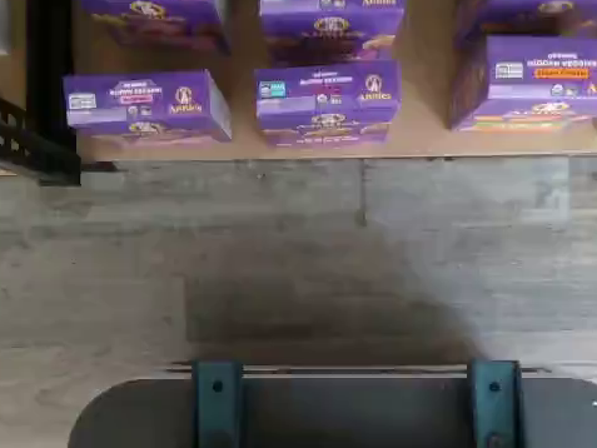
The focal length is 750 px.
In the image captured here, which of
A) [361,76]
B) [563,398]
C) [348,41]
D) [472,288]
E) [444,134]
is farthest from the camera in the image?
[472,288]

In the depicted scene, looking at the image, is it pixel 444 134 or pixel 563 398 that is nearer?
pixel 563 398

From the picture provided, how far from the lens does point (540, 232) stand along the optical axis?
98.7 centimetres

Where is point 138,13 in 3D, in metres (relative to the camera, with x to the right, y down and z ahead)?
(-0.167, -0.219, 0.805)

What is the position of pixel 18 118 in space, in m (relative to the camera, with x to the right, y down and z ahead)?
(-0.293, -0.110, 0.801)

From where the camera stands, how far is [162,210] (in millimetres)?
1018

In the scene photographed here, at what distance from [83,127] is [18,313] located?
0.376 m

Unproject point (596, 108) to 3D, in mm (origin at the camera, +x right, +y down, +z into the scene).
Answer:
(298, -115, 764)

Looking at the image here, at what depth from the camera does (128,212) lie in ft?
3.346

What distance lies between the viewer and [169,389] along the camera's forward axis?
0.669 metres

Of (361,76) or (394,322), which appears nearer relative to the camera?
(361,76)

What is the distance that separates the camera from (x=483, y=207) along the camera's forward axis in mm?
993

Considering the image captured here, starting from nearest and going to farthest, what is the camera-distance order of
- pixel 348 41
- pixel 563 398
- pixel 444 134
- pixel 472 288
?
1. pixel 563 398
2. pixel 348 41
3. pixel 444 134
4. pixel 472 288

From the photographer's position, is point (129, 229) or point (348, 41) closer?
point (348, 41)

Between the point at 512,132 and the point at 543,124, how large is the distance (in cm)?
5.9

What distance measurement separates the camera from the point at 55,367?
1.014 meters

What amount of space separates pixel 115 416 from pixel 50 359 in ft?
1.264

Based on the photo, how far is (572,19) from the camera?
79.8cm

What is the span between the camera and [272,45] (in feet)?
2.753

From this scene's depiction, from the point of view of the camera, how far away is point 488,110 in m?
0.784

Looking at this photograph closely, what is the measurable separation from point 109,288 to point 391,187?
15.79 inches

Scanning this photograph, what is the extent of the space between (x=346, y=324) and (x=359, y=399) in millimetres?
332

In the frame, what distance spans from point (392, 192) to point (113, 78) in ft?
1.353
